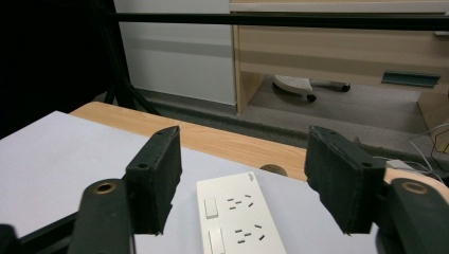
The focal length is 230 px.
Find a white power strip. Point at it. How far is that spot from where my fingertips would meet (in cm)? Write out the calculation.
Where the fingertips would meet: at (242, 144), depth ≈ 11.2 cm
White power strip: at (238, 231), depth ≈ 25.9 cm
Forward = object depth - fingertip depth = 25.9 - 11.2 = 14.7 cm
Right of the fingertips ≈ 0.8 cm
Down from the fingertips ≈ 10.9 cm
Total distance = √(forward² + right² + down²) = √(14.7² + 0.8² + 10.9²) = 18.3 cm
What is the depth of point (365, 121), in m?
1.529
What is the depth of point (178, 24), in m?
1.484
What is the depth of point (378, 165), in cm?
6.8
